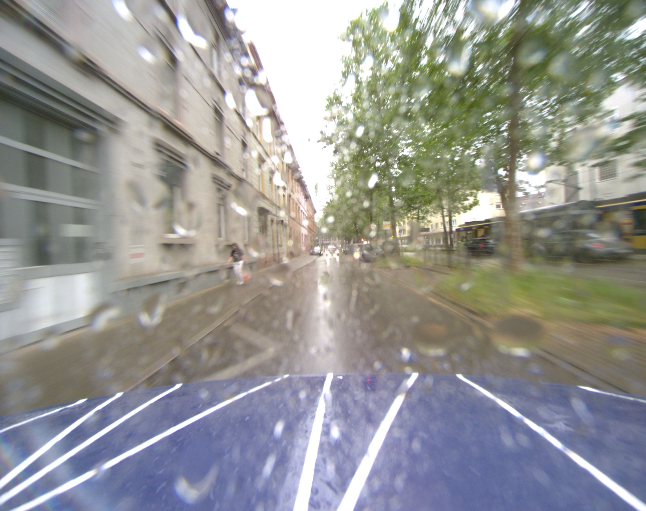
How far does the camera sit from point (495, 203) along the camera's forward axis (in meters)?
4.59

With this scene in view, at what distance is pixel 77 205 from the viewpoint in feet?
15.8

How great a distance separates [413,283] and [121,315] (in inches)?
324

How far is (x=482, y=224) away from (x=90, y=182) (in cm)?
2829

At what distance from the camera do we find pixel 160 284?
626cm

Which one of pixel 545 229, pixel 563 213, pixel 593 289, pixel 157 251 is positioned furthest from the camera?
pixel 545 229

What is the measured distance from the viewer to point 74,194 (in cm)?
485

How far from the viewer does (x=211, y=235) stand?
30.2 ft

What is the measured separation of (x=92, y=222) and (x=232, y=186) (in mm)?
6982

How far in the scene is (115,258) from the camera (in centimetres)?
517

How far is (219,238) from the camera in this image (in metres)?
10.6

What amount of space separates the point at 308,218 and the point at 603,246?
42.3 meters

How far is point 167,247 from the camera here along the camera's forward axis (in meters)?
6.49

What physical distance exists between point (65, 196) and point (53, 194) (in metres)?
0.24

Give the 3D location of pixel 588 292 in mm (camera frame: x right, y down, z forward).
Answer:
(4725, 656, 4352)

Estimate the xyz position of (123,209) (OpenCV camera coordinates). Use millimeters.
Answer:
(-4166, -963, 5364)

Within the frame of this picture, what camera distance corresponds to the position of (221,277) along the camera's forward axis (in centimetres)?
971

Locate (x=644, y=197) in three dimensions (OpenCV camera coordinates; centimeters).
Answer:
(1572, -283, 1174)

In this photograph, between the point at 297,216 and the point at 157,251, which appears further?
the point at 297,216

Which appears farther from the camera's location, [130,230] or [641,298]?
[130,230]

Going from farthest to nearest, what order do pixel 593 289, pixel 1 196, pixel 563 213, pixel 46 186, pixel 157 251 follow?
1. pixel 563 213
2. pixel 157 251
3. pixel 46 186
4. pixel 593 289
5. pixel 1 196

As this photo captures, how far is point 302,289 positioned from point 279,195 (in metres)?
14.6

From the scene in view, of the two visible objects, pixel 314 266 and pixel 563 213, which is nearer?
pixel 563 213
